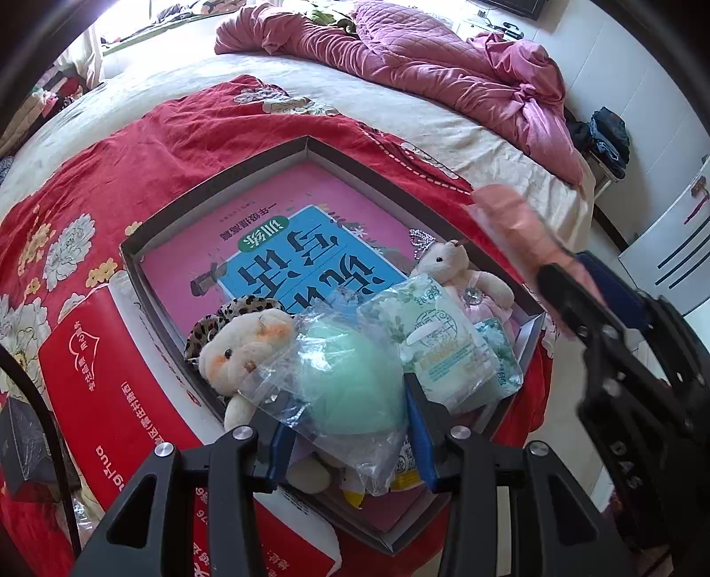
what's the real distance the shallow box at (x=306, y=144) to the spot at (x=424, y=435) Close to 30.1 centimetres.
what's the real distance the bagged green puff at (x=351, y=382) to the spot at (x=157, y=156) Close to 39.8 centimetres.
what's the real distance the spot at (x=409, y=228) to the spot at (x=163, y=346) Close to 22.9 centimetres.
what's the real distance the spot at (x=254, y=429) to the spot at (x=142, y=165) Close to 39.5 centimetres.
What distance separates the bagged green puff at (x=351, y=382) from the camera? Approximately 9.4 centimetres.
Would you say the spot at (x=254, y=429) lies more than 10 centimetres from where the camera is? No.
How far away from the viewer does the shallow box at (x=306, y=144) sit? It's 26.3 centimetres away.
